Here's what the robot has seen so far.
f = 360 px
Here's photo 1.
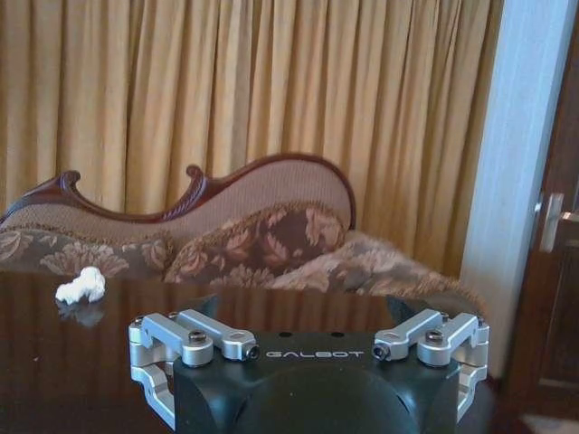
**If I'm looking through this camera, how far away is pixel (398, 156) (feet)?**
The range from the camera to pixel (398, 156) is 7.8ft.

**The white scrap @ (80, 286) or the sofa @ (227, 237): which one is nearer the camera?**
In this photo, of the white scrap @ (80, 286) and the sofa @ (227, 237), the one closer to the camera is the white scrap.

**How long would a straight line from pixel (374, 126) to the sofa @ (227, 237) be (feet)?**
The 3D distance between pixel (374, 126) and the sofa @ (227, 237) comes to 4.4ft.

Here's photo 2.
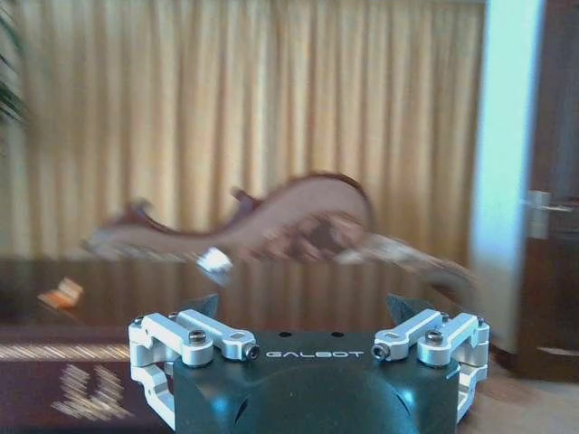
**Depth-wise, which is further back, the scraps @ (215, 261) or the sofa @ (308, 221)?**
Between the sofa @ (308, 221) and the scraps @ (215, 261), the one that lies farther from the camera is the sofa.

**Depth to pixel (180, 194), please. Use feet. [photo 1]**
Pixel (180, 194) appears at a camera distance of 7.3ft.

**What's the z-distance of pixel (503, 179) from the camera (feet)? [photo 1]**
Seen from the camera, pixel (503, 179) lies at a depth of 5.8ft.

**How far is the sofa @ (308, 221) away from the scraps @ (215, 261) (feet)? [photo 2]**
The vector from the sofa @ (308, 221) to the scraps @ (215, 261) has a length of 3.5ft.

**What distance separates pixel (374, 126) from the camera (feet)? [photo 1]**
The estimated depth of pixel (374, 126) from the camera is 7.5ft.

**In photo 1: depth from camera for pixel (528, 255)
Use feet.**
The depth of pixel (528, 255) is 5.1ft.

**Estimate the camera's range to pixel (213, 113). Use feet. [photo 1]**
Looking through the camera, pixel (213, 113) is about 7.1ft away.

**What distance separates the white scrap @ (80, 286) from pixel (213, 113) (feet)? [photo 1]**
Measured in 3D, the distance from the white scrap @ (80, 286) to pixel (213, 113) is 6.2ft.

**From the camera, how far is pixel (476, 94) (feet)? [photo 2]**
Measured from the camera, pixel (476, 94) is 8.7ft away.

